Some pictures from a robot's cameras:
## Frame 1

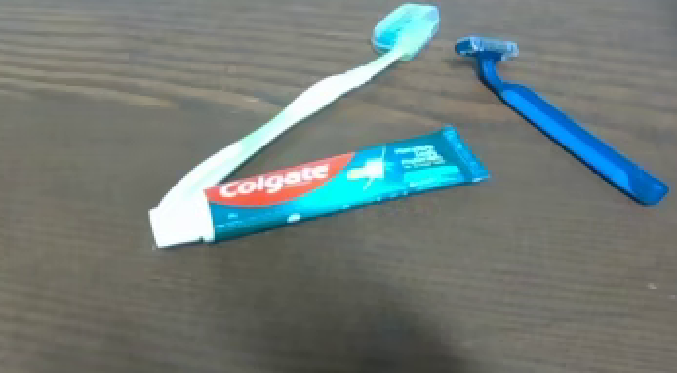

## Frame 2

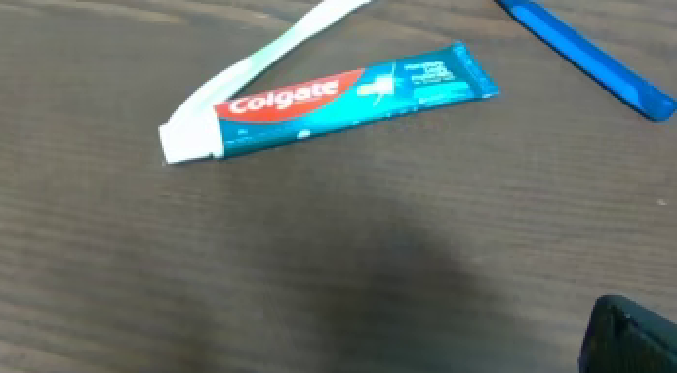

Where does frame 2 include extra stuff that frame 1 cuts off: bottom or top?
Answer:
bottom
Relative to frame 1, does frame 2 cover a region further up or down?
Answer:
down
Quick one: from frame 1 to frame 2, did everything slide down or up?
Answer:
up
